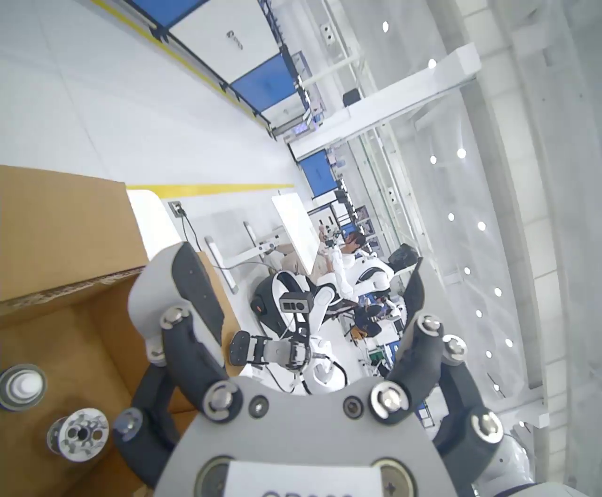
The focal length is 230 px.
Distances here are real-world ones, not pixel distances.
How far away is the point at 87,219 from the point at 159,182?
1.529 meters

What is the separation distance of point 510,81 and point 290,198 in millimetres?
4733

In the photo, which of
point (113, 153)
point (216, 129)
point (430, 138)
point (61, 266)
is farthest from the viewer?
point (430, 138)

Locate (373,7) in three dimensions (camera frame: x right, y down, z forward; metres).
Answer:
(1.447, -5.303, 4.541)

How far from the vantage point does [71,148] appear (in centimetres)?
100.8

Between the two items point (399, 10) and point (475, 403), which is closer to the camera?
point (475, 403)

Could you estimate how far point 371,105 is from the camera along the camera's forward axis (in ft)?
15.629

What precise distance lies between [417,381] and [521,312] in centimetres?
778.4

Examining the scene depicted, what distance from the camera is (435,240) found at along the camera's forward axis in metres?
6.507

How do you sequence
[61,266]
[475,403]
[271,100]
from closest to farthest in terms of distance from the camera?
[475,403]
[61,266]
[271,100]

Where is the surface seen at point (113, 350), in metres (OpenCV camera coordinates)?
(-0.297, 0.157, 0.327)

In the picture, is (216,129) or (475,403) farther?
(216,129)

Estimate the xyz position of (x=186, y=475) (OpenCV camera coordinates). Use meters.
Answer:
(-0.027, 0.050, 0.046)

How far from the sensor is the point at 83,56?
1208mm

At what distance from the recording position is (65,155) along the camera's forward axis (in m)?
0.968

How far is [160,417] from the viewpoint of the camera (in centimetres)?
7.0

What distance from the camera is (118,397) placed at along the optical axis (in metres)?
0.330

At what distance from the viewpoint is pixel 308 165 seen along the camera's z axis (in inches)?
250.09

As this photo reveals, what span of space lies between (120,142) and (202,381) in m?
1.790

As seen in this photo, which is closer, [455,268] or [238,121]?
[238,121]

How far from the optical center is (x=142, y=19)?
5.968 ft

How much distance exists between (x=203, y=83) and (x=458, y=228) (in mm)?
6692

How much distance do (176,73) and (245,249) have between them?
192.5 centimetres
